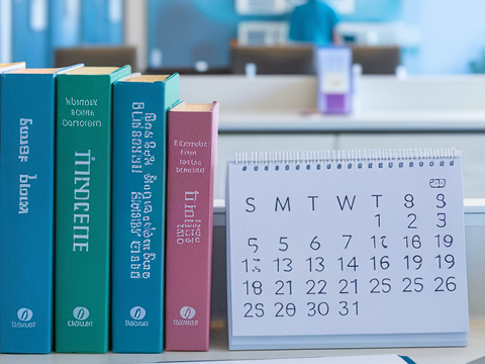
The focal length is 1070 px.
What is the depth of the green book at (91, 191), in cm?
123.1
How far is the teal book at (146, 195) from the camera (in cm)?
123.2
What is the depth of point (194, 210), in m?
1.240
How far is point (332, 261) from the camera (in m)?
1.284
